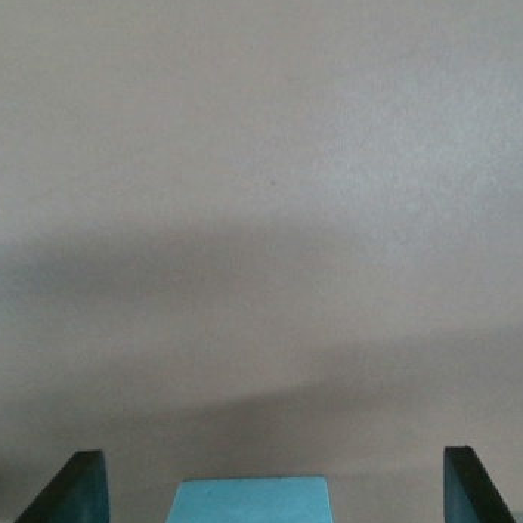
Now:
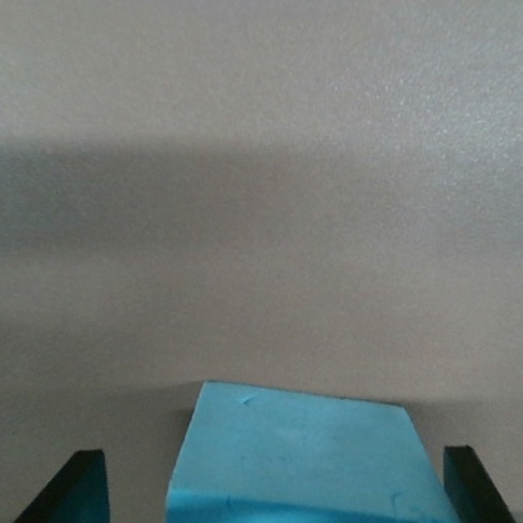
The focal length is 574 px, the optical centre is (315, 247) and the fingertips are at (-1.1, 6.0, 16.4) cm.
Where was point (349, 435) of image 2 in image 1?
[277, 504]
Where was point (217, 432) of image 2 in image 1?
[187, 518]
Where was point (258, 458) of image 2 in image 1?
out of view
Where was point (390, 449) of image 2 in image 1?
[305, 510]
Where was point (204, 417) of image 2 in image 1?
[178, 509]
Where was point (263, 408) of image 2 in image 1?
[220, 495]
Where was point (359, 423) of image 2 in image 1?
[287, 494]
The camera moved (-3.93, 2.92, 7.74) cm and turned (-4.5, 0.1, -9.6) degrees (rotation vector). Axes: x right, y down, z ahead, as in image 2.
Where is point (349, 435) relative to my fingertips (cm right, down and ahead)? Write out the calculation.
In image 1: (277, 504)
Lens distortion: small
Corrected for the turn = (277, 504) rotated by (4.5, -0.1, 9.6) degrees = (240, 442)
Disparity in x = 240 - 349 = -109 px
Pixels from centre = 240 - 315 = -75 px
Depth = (focal length * move right - pixels from centre * move ahead) / disparity = (574 * (-3.93) - (-75) * 7.74) / (-109) = (-2255.82 - (-580.5)) / (-109) = -1675.32 / (-109) = 15.4 cm
Right of the camera = (x - centre x) * depth / focal length = (349 - 315) * 15.4 / 574 = 0.9 cm
Down from the camera = (y - centre y) * depth / focal length = (435 - 247) * 15.4 / 574 = 5.0 cm
From the fingertips = (right, down, depth) - fingertips = (0.9, 5.0, 15.4) - (-1.1, 6.0, 16.4) = (2.0, -1.0, -1.0) cm
Would closing now pinch that exact spot? maybe
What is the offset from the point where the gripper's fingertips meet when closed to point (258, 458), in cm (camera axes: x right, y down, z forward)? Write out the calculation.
In image 1: out of view, so can't triangulate
Depth by eye ≈ 13.5 cm
Right of the camera = (x - centre x) * depth / focal length = (258 - 315) * 13.5 / 574 = -1.3 cm
Down from the camera = (y - centre y) * depth / focal length = (458 - 247) * 13.5 / 574 = 5.0 cm
From the fingertips = (right, down, depth) - fingertips = (-1.3, 5.0, 13.5) - (-1.1, 6.0, 16.4) = (-0.2, -1.0, -2.9) cm
Would closing now pinch that exact spot? maybe
